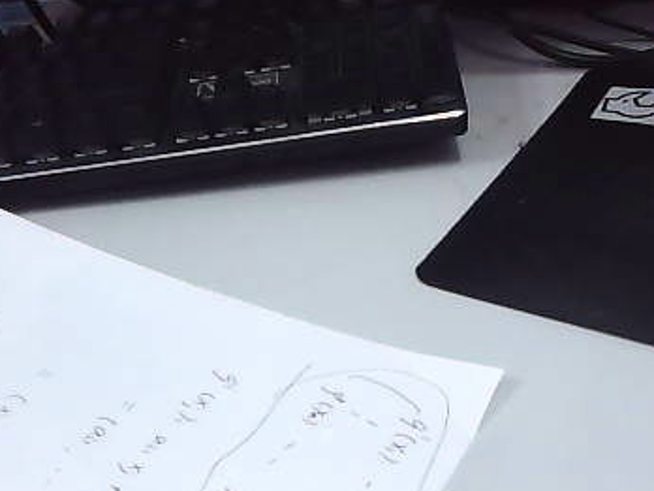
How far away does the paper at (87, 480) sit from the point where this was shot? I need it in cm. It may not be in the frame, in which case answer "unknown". 27.9 cm
